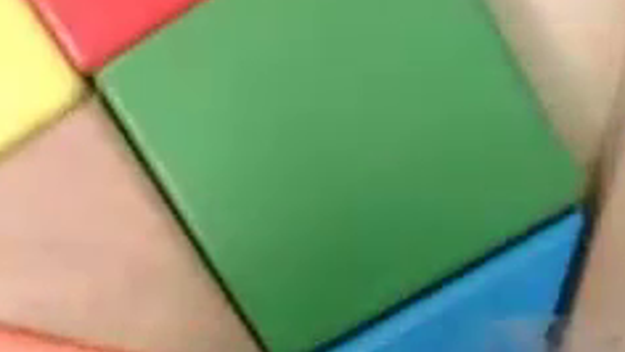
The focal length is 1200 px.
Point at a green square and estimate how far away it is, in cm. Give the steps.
Location: (340, 131)
Edge pixels: (186, 220), (499, 32)
Size in the image = sqrt((499 - 186)^2 + (220 - 32)^2) = 365 px
Actual size ≈ 3.8 cm
Distance from the camera = focal length * actual size / size in the image = 1200 * 3.8 / 365 = 12.5 cm
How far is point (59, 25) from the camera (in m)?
0.124
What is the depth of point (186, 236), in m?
0.135
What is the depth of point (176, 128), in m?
0.127
